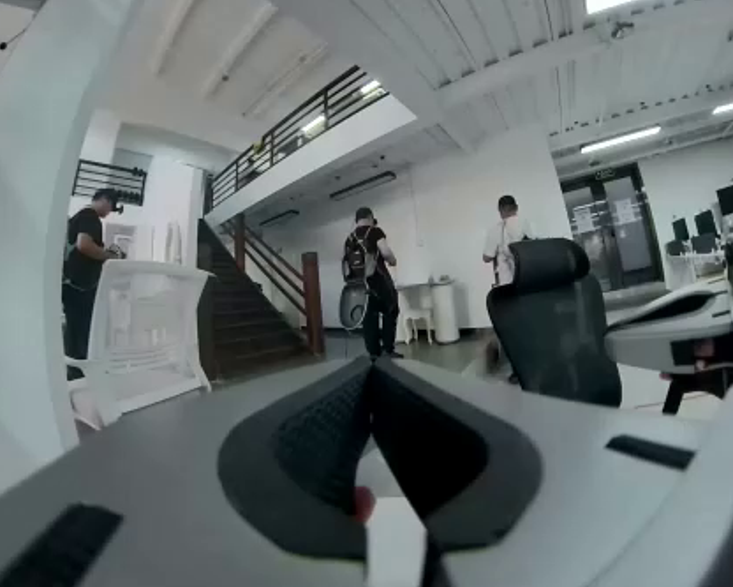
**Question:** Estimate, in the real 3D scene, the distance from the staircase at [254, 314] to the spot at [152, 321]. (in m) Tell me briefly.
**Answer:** About 2.69 m apart.

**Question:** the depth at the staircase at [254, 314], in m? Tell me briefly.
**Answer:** Roughly 3.40 m.

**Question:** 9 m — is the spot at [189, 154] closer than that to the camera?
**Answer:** Yes

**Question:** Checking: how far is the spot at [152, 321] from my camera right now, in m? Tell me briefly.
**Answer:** 0.81 m from the camera.

